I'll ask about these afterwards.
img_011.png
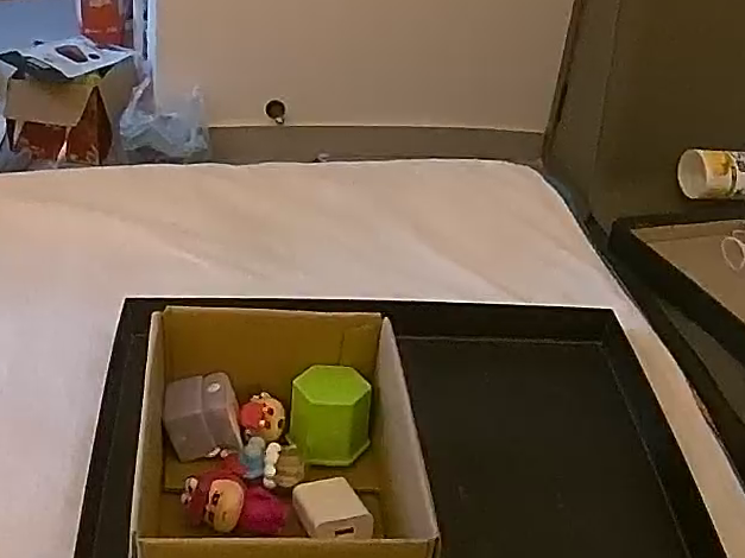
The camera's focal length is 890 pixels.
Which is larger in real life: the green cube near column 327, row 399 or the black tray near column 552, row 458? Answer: The black tray
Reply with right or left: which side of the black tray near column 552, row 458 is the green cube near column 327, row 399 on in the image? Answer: Left
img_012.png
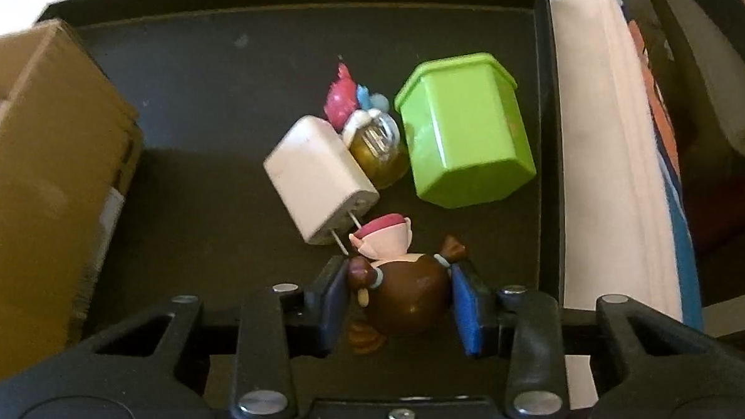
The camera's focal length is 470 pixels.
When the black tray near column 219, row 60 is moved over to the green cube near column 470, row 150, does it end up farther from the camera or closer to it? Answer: Closer
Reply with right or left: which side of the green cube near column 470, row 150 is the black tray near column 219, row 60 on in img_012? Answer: Left
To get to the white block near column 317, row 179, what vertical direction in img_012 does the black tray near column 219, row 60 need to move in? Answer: Down
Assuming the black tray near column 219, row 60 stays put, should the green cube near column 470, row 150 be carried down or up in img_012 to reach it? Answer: Up
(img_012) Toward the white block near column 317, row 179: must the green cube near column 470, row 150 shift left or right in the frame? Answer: Left
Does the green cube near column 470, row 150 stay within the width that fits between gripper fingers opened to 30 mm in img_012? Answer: Nope
